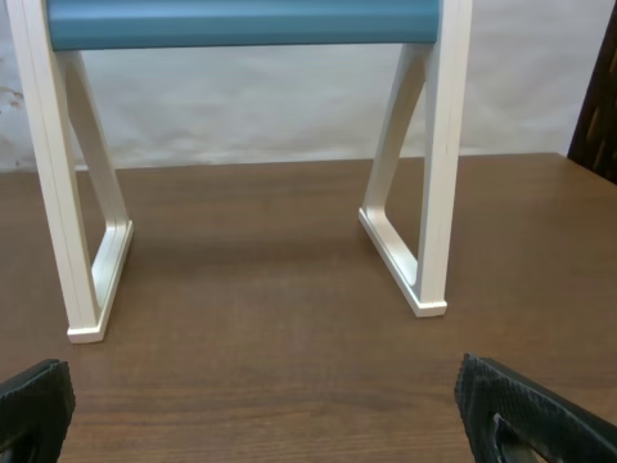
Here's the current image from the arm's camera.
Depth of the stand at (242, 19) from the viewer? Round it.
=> The stand at (242, 19) sits about 11 in away.
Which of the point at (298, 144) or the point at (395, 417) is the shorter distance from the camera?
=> The point at (395, 417) is nearer the lens.
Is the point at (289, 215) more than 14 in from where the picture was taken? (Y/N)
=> Y
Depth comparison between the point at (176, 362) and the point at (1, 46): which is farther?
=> The point at (1, 46) sits farther back.
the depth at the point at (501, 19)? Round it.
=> I'd estimate 24 in.
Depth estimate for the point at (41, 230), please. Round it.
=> 18 in.
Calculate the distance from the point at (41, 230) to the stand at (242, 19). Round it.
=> Around 13 in.
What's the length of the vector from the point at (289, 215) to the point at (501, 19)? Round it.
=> Around 16 in, point to point.
